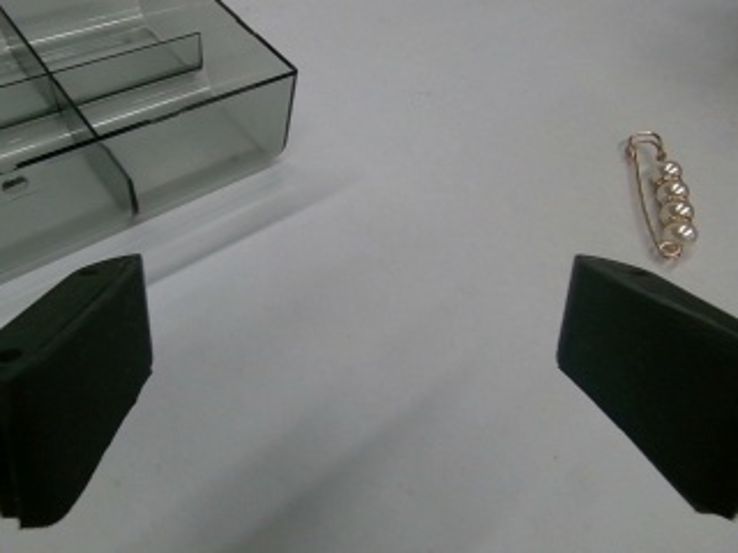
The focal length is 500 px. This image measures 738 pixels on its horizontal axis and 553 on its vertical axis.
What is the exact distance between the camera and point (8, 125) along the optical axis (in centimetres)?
16.4

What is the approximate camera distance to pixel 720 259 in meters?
0.22

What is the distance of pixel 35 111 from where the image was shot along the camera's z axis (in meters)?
0.17

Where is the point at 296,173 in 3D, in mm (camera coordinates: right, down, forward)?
(-29, -40, 193)

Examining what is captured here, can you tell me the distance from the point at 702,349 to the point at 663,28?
1.118 ft

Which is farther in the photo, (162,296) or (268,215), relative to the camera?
(268,215)

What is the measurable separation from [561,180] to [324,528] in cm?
17.3

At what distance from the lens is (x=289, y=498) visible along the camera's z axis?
0.13 meters

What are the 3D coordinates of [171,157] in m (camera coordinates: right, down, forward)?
(-0.061, -0.037, 0.150)

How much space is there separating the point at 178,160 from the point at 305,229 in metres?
0.05

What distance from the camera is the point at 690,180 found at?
0.808 feet

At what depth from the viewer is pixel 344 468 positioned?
0.14 m

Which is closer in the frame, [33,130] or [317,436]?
[317,436]

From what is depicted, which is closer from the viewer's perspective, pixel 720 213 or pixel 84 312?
pixel 84 312

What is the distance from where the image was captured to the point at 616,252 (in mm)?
208

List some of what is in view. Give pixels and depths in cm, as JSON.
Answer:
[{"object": "pin", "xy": [667, 201], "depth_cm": 22.8}]

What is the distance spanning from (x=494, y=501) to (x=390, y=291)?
71 millimetres

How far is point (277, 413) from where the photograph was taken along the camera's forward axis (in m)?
0.14
